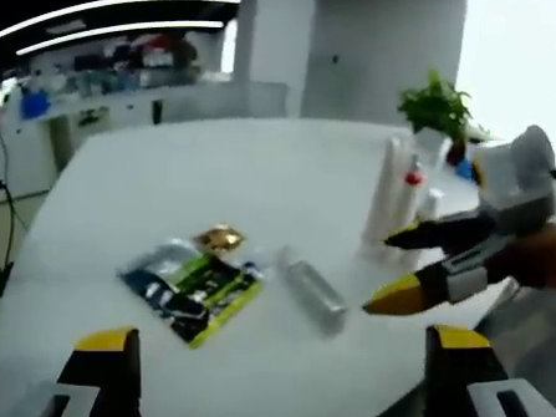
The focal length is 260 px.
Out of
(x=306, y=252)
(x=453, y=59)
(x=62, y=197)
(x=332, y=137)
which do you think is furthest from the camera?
(x=453, y=59)

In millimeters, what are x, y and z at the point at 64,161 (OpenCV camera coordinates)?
(-2458, -575, 2265)

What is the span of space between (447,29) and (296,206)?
258.2 cm

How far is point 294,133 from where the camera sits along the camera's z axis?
998mm

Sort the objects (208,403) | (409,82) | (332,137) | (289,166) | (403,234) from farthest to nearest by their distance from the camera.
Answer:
(409,82)
(332,137)
(289,166)
(403,234)
(208,403)

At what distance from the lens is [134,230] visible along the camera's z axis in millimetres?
375

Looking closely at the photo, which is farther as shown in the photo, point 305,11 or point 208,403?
point 305,11

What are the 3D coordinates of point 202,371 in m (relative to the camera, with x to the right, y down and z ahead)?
(-0.070, 0.150, 0.204)

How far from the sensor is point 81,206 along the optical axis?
1.374 ft

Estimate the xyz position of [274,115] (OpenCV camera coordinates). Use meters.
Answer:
(-0.028, -0.758, 2.055)

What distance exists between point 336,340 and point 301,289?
8.2 centimetres

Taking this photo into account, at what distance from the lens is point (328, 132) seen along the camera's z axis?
1.10 metres

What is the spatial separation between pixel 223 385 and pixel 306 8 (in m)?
3.21

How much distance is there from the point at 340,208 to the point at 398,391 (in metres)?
0.36

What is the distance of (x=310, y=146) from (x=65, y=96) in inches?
198.67

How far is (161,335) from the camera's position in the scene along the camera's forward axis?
9.04 inches

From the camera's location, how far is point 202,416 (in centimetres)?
16.4

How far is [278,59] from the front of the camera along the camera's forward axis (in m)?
2.54

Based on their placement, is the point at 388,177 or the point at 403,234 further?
the point at 388,177

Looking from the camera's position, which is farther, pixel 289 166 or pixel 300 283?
pixel 289 166

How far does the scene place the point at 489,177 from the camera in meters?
0.15

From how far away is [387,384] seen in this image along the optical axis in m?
0.20

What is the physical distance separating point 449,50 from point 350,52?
4.245 feet
